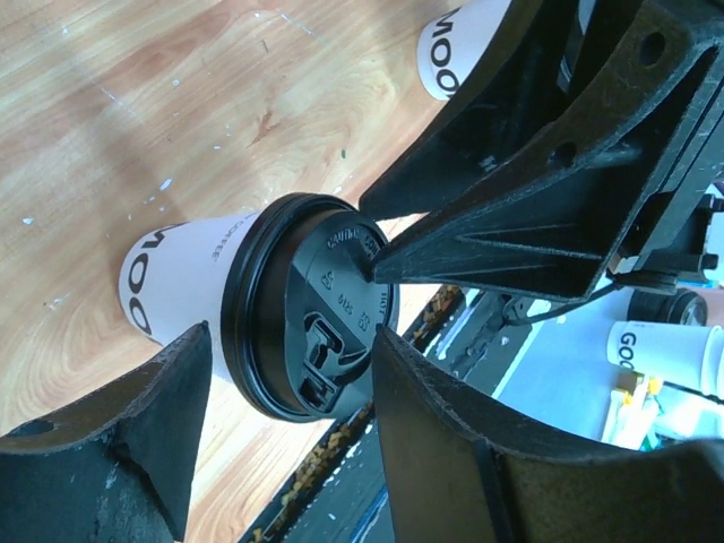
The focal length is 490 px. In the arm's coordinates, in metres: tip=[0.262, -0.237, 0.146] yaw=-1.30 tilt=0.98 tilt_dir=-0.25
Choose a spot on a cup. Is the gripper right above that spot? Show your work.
Cup: pixel (261, 272)
Spot straight below the gripper: (290, 333)
Offset right in the image ~ -0.003 m
Offset up in the image ~ 0.019 m
Image right, in the arm's axes = (cos(yaw), sin(yaw)) = (cos(-1.30), sin(-1.30)) = (0.267, -0.964)
Image up, in the arm's axes = (-sin(yaw), cos(yaw)) = (0.964, 0.267)
Move = offset right * image right + offset up * image up = -0.003 * (0.267, -0.964) + 0.019 * (0.964, 0.267) = (0.018, 0.008) m
Goal = tip + move = (0.262, -0.237) + (0.018, 0.008) = (0.280, -0.229) m
Distance to move = sqrt(0.018**2 + 0.008**2) = 0.01970 m
Lined up (within 0.02 m)? 0.01970 < 0.02, so yes
